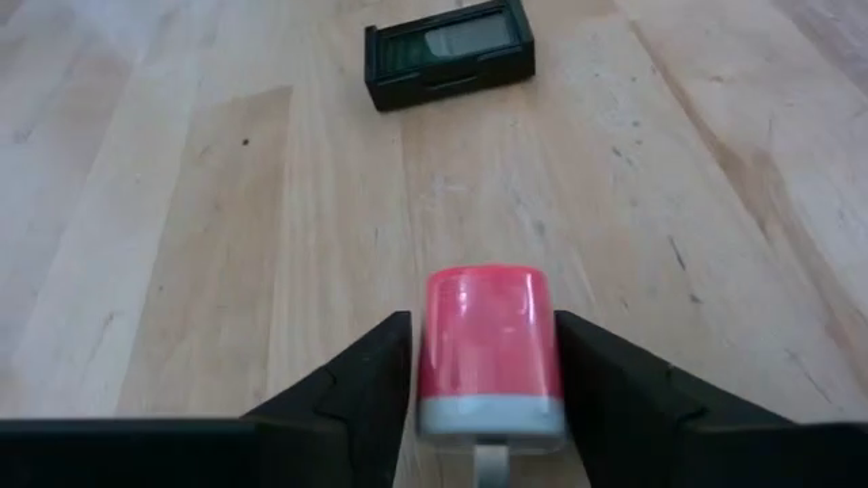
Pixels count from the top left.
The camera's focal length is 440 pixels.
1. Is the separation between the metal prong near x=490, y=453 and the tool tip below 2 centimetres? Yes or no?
No
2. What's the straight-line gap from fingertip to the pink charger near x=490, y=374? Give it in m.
0.029 metres
